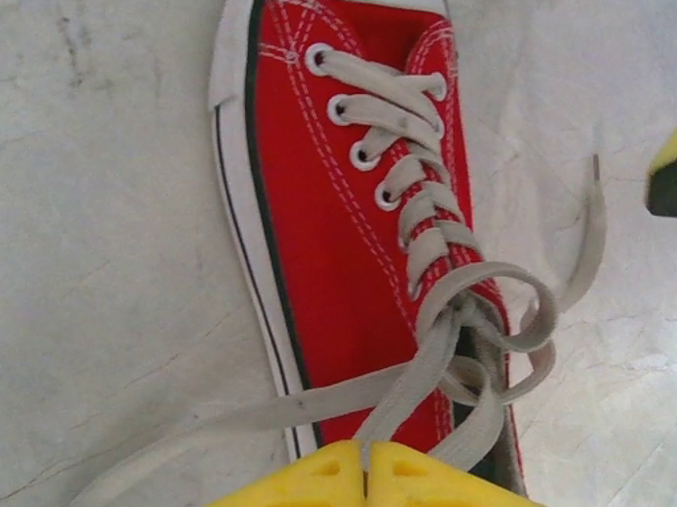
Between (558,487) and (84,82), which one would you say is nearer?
(84,82)

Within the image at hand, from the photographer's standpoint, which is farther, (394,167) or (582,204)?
(582,204)

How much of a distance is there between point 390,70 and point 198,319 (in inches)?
4.11

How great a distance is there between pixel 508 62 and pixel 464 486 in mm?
248

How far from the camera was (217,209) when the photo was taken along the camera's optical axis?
17.7cm

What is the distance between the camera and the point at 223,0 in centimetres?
19.1

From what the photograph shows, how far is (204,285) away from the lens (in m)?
0.17

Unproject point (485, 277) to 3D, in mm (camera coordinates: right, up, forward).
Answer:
(37, -6, 128)

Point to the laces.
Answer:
(476, 314)

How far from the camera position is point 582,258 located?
276mm

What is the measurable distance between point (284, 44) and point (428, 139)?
53 mm

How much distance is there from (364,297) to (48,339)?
90 millimetres

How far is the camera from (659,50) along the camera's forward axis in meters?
0.36

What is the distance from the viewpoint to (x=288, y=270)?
155 mm

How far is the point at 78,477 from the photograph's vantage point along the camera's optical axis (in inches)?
5.69

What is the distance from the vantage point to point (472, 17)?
0.850 ft

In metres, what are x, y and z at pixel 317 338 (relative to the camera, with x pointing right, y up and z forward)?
(-0.006, -0.025, 0.154)

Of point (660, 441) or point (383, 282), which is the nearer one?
point (383, 282)
